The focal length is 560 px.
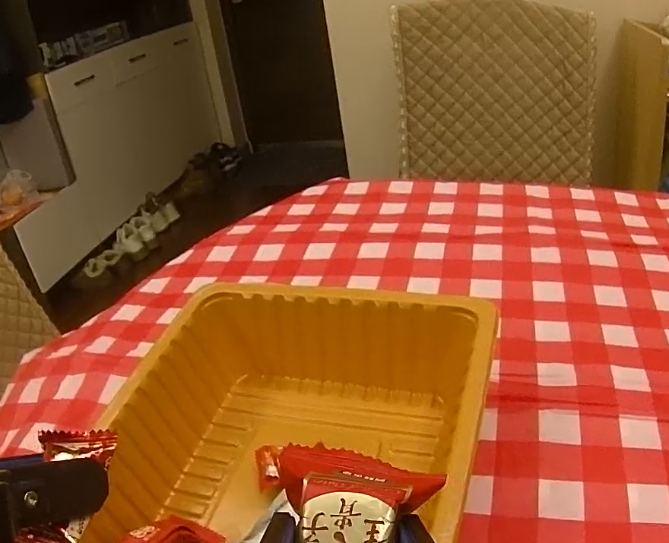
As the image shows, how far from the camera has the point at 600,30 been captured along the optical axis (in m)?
1.199

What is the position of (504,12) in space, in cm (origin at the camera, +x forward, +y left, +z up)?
(108.9, -34.9, 57.0)

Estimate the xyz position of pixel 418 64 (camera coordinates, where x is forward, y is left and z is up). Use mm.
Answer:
(1174, -177, 459)

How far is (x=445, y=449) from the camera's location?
283 mm

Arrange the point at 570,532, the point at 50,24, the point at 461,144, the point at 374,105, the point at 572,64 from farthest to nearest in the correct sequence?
the point at 50,24, the point at 374,105, the point at 461,144, the point at 572,64, the point at 570,532

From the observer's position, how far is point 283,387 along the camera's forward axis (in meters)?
0.407

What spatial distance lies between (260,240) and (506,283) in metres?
0.273

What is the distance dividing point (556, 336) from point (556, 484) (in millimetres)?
145

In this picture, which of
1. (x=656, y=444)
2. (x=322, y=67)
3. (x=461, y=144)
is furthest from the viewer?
(x=322, y=67)

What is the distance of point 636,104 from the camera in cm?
109.4

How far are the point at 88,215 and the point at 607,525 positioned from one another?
2.422 metres

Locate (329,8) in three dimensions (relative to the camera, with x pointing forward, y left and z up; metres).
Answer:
(1.401, 0.015, 0.708)

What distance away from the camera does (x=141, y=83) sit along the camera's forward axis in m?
2.600

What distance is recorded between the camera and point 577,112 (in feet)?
3.698

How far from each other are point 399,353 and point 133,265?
219.5cm

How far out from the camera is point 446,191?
2.227 ft

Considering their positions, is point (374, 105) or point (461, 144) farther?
point (374, 105)

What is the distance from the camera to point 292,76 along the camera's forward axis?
10.490 ft

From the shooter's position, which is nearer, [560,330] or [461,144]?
[560,330]

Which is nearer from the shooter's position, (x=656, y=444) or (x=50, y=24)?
(x=656, y=444)

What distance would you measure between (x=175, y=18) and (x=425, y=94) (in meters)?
2.270

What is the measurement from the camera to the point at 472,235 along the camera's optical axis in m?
0.566

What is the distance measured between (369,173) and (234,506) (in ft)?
4.490
